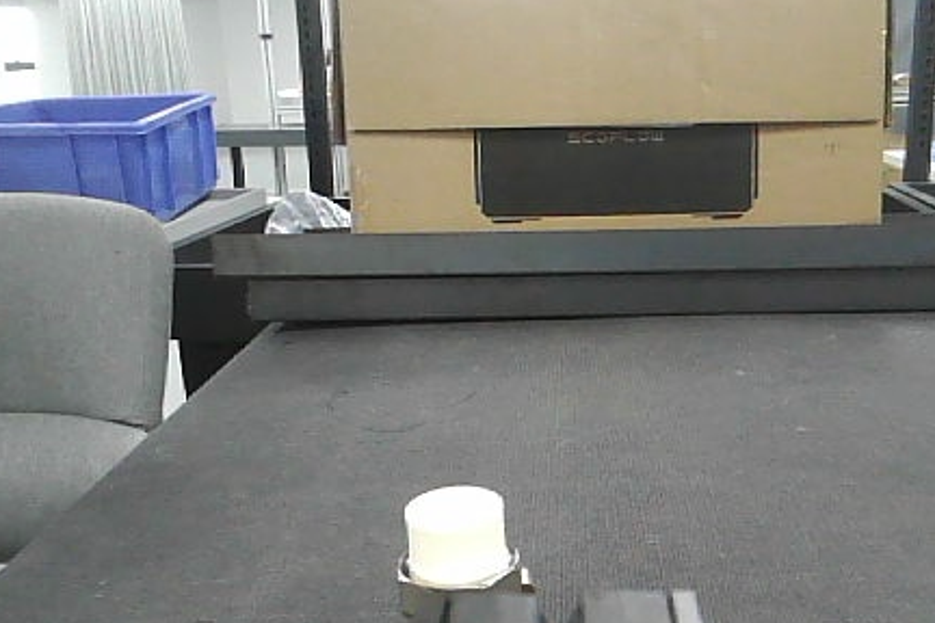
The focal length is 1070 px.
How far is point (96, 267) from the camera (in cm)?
110.8
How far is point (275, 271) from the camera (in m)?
0.89
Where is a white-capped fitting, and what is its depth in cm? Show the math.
Position in the image: (459, 539)
Endpoints: (405, 537), (507, 537)
Apparent size = 507 - 405 = 102 px
True size: about 3.3 cm
Distance from the camera = focal length * true size / apparent size = 1070 * 3.3 / 102 = 34.6 cm
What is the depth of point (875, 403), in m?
0.69
